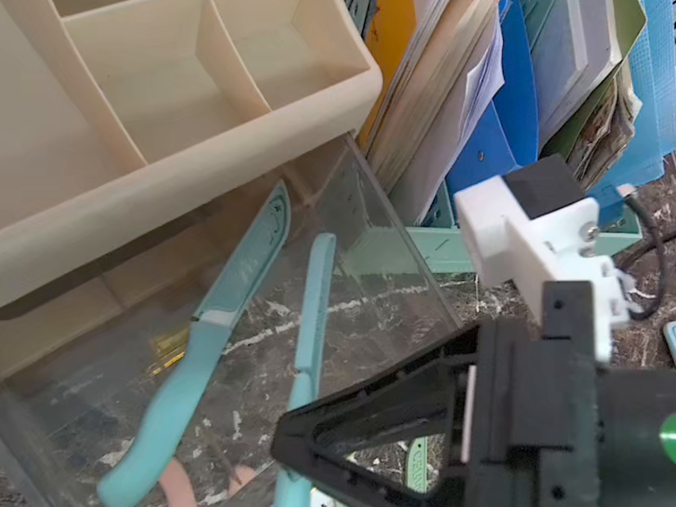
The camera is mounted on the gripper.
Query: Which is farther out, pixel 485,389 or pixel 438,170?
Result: pixel 438,170
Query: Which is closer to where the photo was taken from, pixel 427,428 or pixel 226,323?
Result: pixel 427,428
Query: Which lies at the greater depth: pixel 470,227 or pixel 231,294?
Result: pixel 231,294
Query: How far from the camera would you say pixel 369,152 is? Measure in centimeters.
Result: 43.9
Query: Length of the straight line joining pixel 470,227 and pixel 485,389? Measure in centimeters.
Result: 7.1
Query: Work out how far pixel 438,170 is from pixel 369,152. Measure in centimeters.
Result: 8.1
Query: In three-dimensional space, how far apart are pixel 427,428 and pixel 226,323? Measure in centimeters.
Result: 13.7
